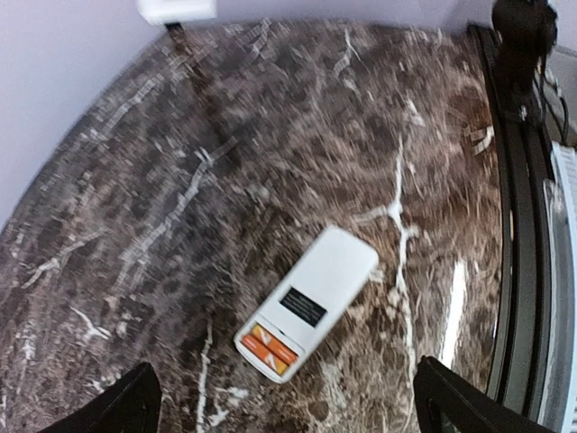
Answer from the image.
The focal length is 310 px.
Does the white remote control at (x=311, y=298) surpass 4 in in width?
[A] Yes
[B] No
B
